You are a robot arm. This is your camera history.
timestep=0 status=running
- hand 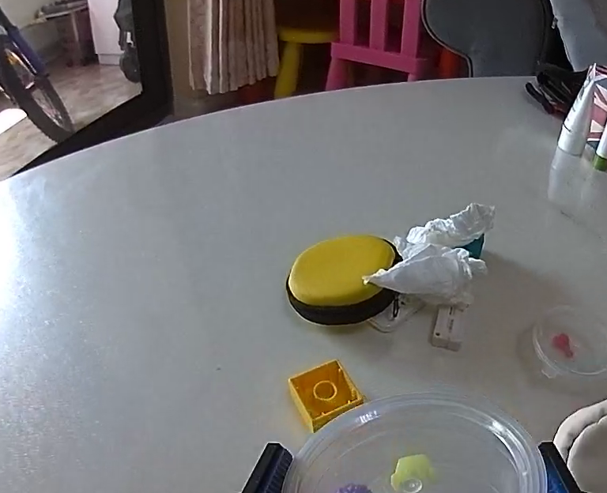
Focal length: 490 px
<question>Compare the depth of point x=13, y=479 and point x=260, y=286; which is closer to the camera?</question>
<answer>point x=13, y=479</answer>
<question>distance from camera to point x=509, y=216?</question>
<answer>41 cm</answer>
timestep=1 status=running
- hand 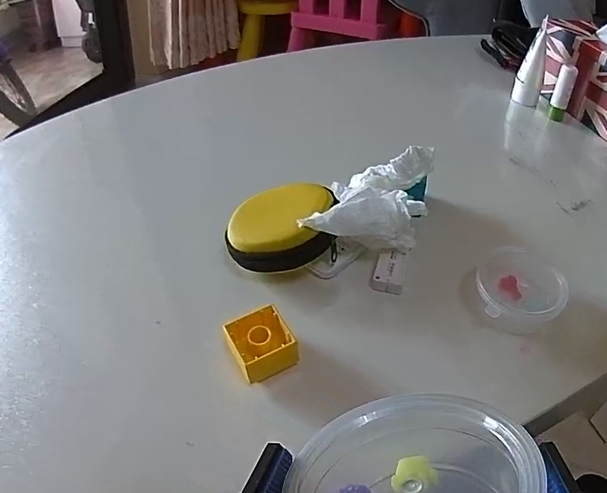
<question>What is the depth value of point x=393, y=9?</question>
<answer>118 cm</answer>
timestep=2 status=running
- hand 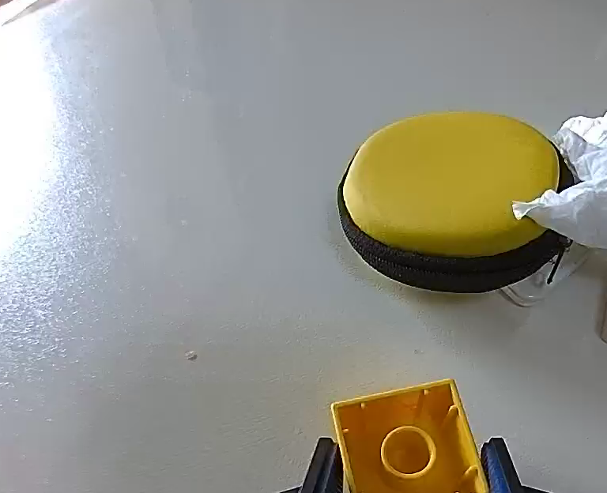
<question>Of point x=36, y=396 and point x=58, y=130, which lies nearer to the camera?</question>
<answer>point x=36, y=396</answer>
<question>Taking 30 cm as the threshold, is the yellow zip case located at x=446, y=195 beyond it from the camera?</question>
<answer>no</answer>
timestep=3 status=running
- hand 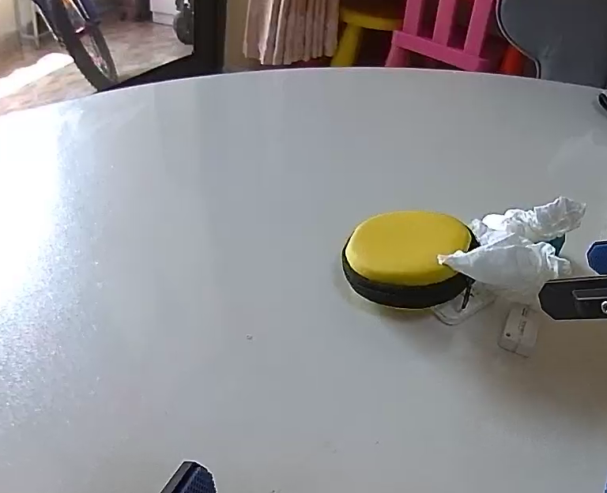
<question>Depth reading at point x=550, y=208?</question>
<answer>27 cm</answer>
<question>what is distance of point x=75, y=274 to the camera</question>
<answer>30 cm</answer>
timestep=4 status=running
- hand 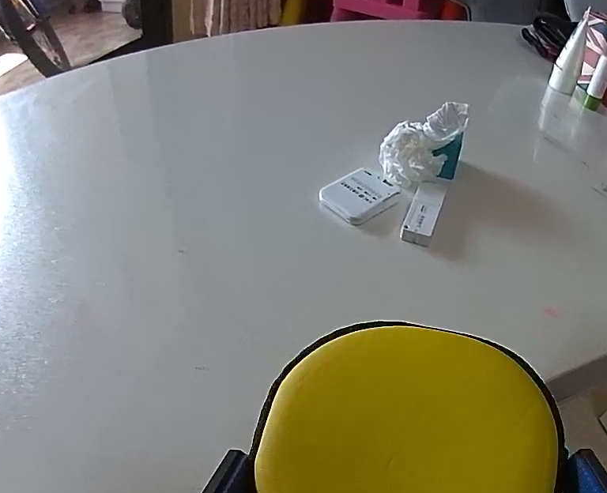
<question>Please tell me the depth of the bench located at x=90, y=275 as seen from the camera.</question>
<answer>29 cm</answer>
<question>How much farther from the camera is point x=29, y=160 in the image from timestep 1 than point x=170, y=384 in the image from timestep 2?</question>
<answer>33 cm</answer>
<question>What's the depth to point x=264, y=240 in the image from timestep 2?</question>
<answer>18 cm</answer>
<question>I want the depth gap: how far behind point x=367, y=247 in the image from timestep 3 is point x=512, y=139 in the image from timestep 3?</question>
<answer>18 cm</answer>
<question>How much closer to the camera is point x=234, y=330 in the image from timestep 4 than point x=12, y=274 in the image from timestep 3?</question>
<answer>4 cm</answer>
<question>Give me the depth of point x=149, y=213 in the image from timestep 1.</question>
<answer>38 cm</answer>
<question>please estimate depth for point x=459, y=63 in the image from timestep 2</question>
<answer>24 cm</answer>
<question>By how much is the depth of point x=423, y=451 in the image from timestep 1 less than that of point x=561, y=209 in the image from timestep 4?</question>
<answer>22 cm</answer>
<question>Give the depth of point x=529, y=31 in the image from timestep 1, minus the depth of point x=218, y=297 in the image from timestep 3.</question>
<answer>31 cm</answer>
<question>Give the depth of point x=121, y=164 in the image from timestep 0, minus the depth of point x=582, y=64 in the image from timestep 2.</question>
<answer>27 cm</answer>
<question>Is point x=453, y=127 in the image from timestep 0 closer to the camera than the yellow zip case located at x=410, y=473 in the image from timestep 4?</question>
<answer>no</answer>
